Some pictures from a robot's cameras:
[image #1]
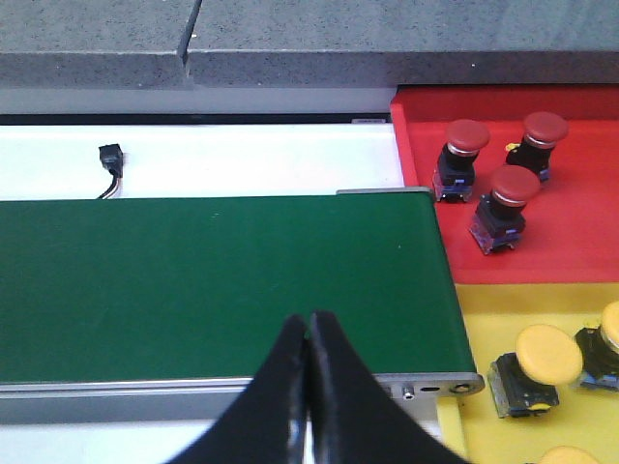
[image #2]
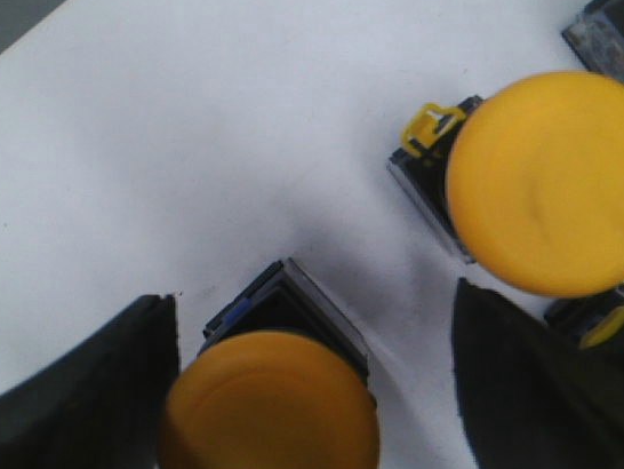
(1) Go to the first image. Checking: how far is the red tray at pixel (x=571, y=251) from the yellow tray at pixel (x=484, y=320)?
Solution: 11.2 centimeters.
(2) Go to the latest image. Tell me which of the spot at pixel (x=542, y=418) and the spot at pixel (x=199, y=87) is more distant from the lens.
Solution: The spot at pixel (x=199, y=87).
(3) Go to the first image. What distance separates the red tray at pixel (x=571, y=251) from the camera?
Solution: 42.3 centimeters.
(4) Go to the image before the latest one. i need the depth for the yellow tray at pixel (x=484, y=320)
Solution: 38.3 centimeters.
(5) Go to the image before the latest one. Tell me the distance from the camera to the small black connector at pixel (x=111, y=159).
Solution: 49.1 centimeters.
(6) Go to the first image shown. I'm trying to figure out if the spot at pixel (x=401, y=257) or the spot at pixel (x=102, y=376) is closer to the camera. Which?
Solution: The spot at pixel (x=102, y=376).
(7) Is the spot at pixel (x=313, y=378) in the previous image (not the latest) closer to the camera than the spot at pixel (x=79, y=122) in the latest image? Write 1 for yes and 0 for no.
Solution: 1
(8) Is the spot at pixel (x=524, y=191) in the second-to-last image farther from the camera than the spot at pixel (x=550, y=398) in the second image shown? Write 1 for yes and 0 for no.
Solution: 1
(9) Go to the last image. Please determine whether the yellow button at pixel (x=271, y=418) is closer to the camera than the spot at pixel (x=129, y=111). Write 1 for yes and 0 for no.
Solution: 1
